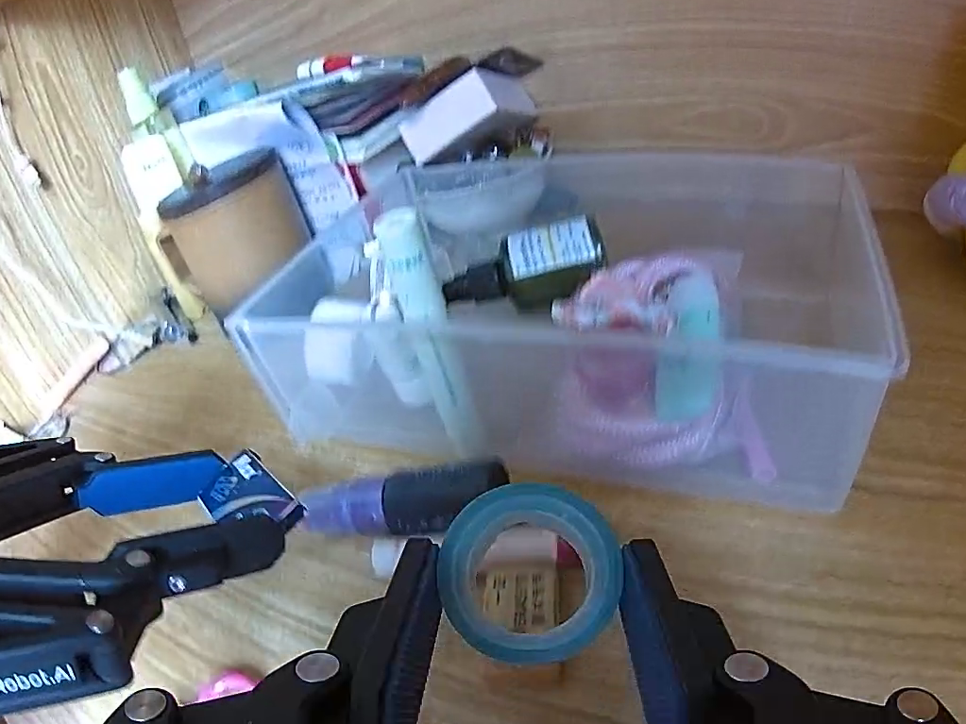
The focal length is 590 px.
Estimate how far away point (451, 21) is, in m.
0.361
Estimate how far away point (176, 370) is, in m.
0.375
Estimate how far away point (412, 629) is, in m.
0.089
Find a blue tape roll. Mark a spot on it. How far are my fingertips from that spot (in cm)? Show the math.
Where the fingertips would meet: at (529, 576), depth ≈ 12.9 cm
Blue tape roll: at (554, 510), depth ≈ 11.9 cm
Ahead = object depth - fingertip depth = 11.9 - 12.9 = -1.0 cm
Right of the fingertips ≈ 0.5 cm
Down from the fingertips ≈ -1.7 cm
Straight-line distance = √(ahead² + right² + down²) = √((-1.0)² + 0.5² + (-1.7)²) = 2.0 cm
